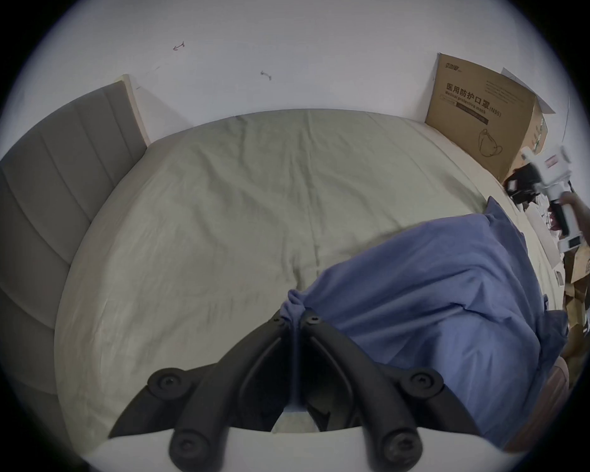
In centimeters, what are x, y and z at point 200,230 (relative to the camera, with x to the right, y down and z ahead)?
(-12.6, -0.7, 21.8)

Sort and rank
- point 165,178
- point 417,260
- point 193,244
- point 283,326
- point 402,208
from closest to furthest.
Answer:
point 283,326, point 417,260, point 193,244, point 402,208, point 165,178

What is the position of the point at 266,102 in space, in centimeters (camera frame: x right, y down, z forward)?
(-12.1, -56.6, 61.5)

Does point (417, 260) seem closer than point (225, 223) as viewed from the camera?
Yes

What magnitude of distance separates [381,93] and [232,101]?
2.303 feet

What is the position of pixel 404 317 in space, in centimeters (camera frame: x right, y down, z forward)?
(10.2, 7.6, 13.6)

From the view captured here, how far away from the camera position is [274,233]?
0.700 feet

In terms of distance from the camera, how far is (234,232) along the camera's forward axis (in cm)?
21.5

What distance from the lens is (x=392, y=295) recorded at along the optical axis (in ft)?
0.493

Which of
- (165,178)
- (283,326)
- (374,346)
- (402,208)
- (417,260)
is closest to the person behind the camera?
(283,326)

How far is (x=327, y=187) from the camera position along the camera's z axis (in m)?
0.269

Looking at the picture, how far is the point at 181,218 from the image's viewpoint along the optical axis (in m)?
0.234

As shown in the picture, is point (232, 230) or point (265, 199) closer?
point (232, 230)

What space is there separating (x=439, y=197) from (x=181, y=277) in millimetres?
440

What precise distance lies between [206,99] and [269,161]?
570 millimetres

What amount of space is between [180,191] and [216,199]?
0.311 ft

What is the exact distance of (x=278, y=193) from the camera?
0.858ft

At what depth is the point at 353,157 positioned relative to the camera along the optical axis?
1.112 feet

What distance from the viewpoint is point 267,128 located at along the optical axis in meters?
0.459

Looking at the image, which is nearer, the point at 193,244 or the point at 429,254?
the point at 429,254

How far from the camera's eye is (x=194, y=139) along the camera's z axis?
460mm
